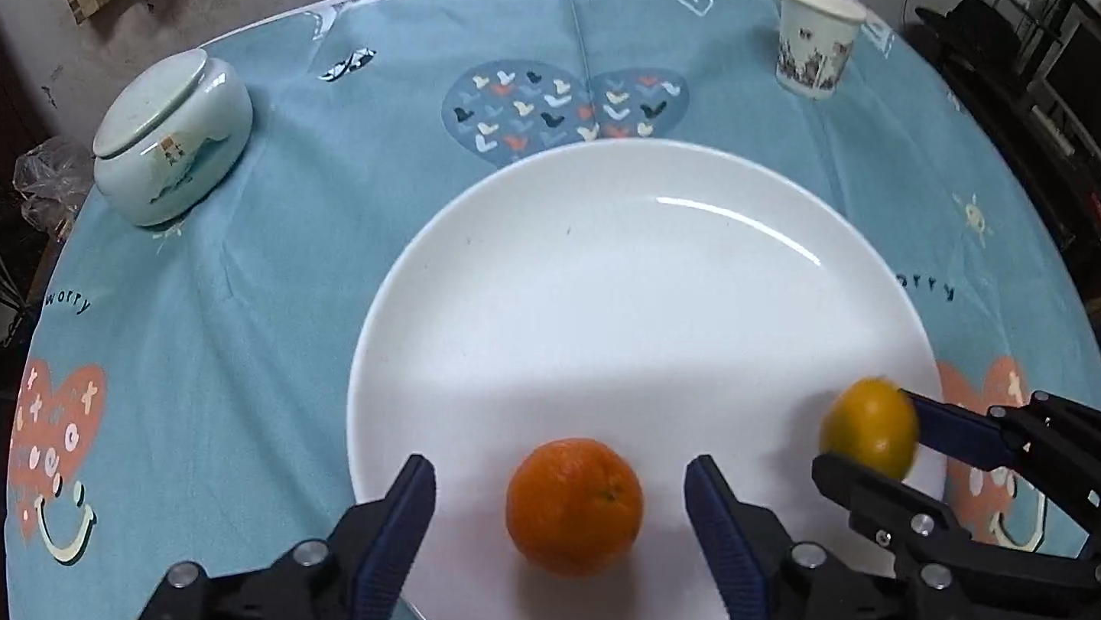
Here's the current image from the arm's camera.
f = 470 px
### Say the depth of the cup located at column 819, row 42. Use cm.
25.7 cm

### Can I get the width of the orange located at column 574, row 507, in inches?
1.7 in

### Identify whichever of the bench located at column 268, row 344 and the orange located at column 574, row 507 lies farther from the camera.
the bench

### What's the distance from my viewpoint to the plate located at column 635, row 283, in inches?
8.5 in

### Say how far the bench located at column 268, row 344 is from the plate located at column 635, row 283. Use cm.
18.1 cm

